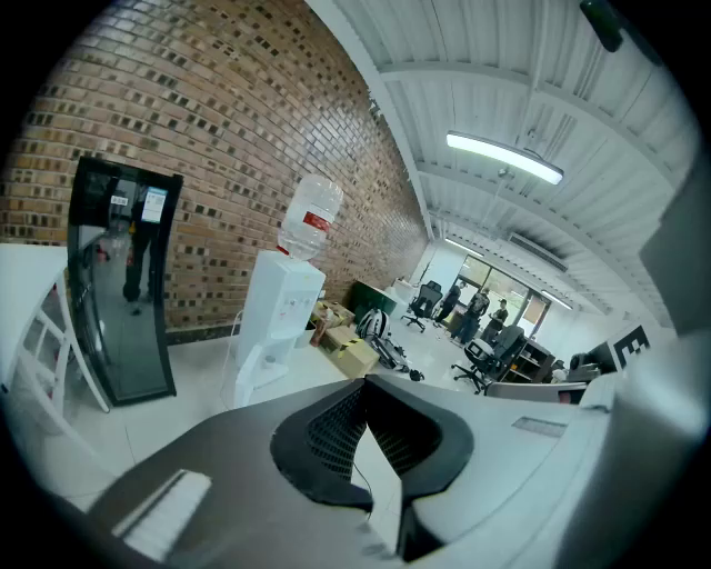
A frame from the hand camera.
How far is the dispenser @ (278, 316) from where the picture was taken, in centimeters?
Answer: 79.9 centimeters
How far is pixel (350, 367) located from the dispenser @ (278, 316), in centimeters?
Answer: 85.7 centimeters
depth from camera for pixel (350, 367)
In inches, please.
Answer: 53.6 inches
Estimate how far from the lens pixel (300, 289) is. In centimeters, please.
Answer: 81.0 centimeters
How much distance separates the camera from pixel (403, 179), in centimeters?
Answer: 211.8 centimeters
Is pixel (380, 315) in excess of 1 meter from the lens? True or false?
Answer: true
